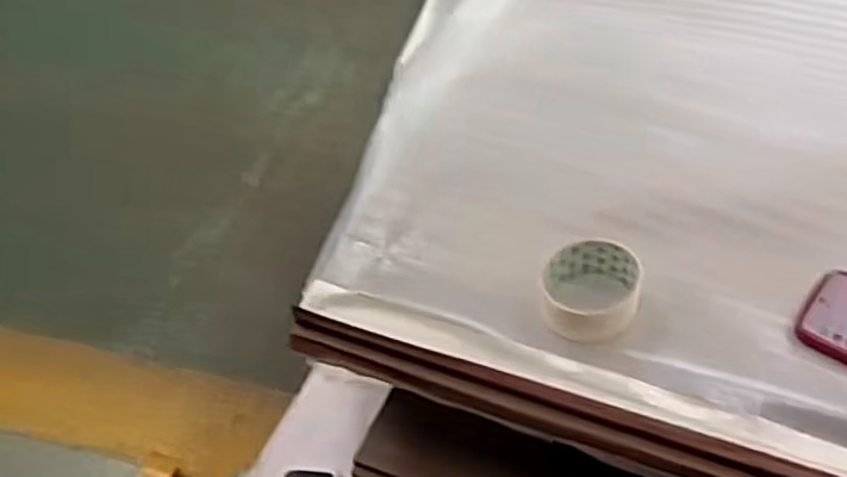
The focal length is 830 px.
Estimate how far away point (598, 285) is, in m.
0.686
